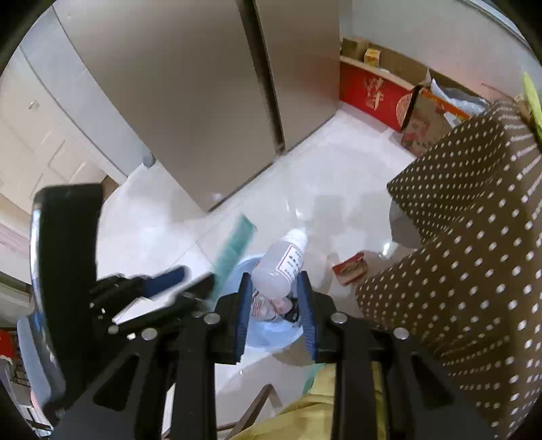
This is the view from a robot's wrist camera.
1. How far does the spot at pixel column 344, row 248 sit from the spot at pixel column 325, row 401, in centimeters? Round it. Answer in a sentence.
The vector from the spot at pixel column 325, row 401 to the spot at pixel column 344, row 248 has a length of 58 cm.
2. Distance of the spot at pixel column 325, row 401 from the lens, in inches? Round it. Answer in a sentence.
The distance from the camera to the spot at pixel column 325, row 401 is 8 in.
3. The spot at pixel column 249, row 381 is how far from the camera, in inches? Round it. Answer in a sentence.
The range from the camera to the spot at pixel column 249, row 381 is 23 in.
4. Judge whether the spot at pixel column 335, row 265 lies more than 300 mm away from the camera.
yes
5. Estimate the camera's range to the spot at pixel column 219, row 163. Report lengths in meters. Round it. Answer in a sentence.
From the viewpoint of this photo, the spot at pixel column 219, row 163 is 0.70 m away.
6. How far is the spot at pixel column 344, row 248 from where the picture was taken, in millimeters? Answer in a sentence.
The spot at pixel column 344, row 248 has a depth from the camera of 724 mm.
